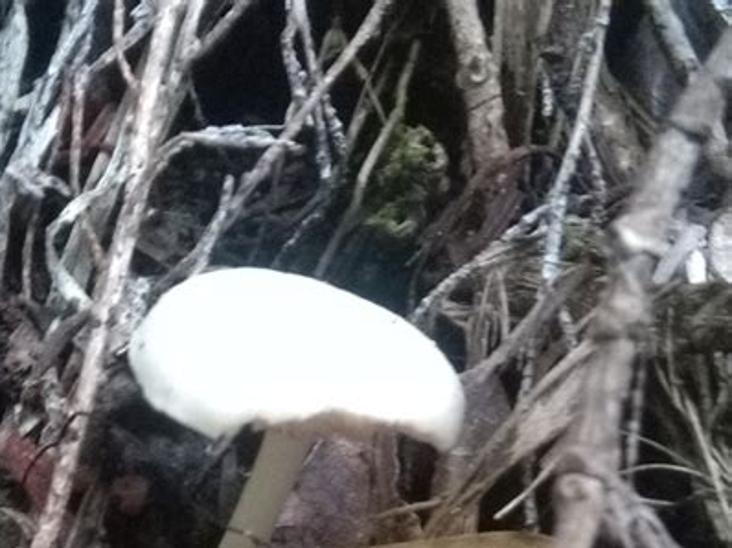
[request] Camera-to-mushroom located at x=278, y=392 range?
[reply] 8.2 inches
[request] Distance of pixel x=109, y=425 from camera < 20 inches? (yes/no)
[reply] yes
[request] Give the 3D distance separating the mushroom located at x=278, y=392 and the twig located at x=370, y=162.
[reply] 2.7 inches
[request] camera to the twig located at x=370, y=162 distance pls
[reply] 10.5 inches
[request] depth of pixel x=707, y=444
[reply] 9.7 inches
